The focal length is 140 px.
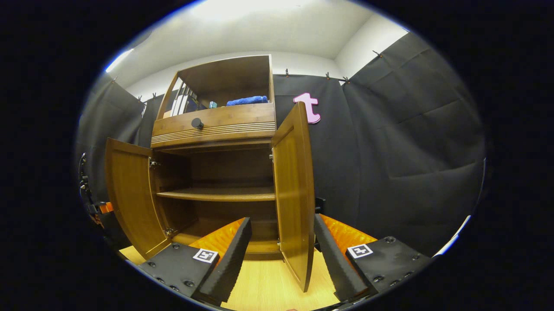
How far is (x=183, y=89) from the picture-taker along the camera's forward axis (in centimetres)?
73.3

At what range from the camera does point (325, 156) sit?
103.7 centimetres

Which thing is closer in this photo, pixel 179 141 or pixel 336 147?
pixel 179 141

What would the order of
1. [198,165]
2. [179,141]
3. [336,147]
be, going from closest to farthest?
[179,141]
[198,165]
[336,147]

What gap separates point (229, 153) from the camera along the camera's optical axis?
87.6 centimetres

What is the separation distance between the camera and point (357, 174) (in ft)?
3.299

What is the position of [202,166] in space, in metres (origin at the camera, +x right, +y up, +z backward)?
(-0.514, -0.056, -0.855)

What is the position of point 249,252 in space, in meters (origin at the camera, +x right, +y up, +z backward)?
(-0.132, -0.490, -0.494)

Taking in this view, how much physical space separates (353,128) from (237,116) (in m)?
0.986

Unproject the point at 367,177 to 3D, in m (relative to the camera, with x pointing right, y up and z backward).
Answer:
(0.715, -0.172, -0.940)

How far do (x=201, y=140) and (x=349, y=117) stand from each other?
3.808 ft

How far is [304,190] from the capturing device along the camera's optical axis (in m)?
0.216

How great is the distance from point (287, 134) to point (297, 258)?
0.346 m

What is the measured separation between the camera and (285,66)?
5.664 feet

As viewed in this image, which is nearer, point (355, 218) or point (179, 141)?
point (179, 141)

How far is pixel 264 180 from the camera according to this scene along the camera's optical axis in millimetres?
860

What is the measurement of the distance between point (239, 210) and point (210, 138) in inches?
23.93

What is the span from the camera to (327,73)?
116.0 cm

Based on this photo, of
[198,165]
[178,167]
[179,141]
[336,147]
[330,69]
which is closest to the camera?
[179,141]

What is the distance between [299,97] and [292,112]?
947 mm

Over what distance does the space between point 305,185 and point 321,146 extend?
0.895 metres

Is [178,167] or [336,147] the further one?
[336,147]

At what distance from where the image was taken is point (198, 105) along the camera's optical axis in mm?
702
